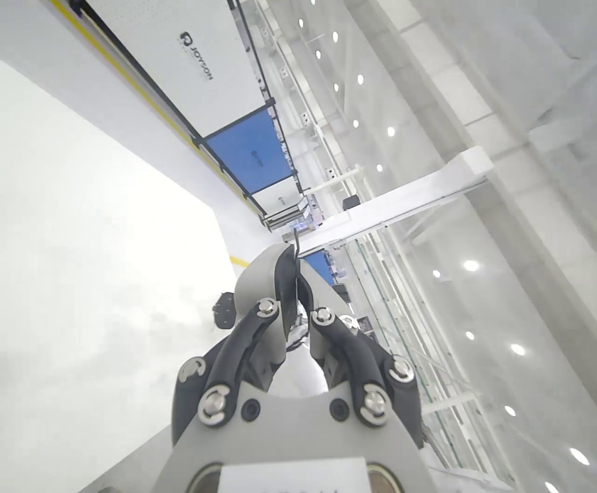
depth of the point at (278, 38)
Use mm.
About 4305 mm.
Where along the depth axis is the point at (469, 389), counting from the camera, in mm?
About 3649 mm.
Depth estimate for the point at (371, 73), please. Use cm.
About 354 cm.
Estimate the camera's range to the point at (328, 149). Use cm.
About 438 cm.
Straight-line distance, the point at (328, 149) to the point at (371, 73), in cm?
About 135 cm.
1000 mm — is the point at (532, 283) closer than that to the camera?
No.
